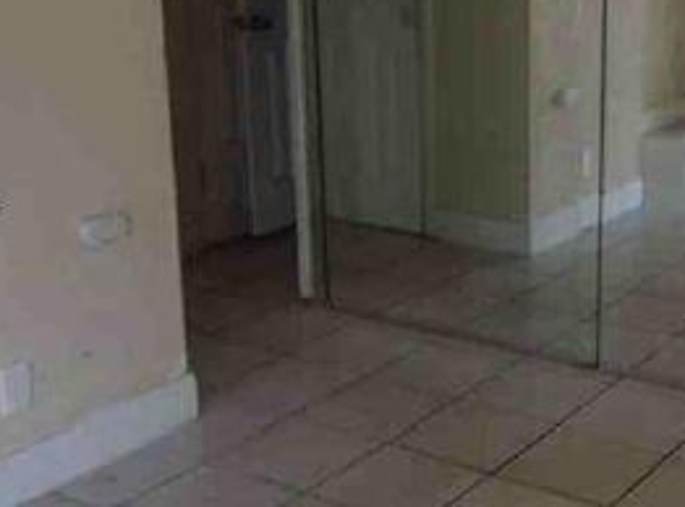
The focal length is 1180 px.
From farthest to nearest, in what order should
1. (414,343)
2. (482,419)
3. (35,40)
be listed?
(414,343) → (482,419) → (35,40)

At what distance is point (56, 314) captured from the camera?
295 cm

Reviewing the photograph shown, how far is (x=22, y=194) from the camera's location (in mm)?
2803

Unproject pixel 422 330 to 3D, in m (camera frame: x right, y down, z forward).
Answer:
(0.27, 0.26, 3.99)

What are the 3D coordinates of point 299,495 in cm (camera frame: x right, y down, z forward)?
(-10, 58, 292)

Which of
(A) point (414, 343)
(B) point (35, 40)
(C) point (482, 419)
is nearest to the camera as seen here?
(B) point (35, 40)

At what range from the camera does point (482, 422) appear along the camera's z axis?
3.28 metres

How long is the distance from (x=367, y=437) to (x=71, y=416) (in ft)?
2.49

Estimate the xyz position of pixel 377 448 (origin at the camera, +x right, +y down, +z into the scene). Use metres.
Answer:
(0.10, 0.51, 3.15)

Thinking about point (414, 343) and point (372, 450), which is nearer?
point (372, 450)

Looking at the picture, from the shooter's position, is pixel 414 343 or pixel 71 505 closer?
pixel 71 505

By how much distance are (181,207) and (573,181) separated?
5.30 ft

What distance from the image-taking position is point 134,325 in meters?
3.16

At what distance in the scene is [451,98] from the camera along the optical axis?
4.35 m

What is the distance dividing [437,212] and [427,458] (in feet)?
5.14

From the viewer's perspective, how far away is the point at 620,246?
3.89 metres

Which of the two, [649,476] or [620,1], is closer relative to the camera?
[649,476]

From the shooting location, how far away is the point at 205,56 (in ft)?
15.5

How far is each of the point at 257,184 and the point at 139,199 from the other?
1977 millimetres

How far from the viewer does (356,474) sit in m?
3.01

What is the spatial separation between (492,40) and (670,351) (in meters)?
1.30

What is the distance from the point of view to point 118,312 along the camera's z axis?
311 centimetres

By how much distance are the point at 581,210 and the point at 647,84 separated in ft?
1.71
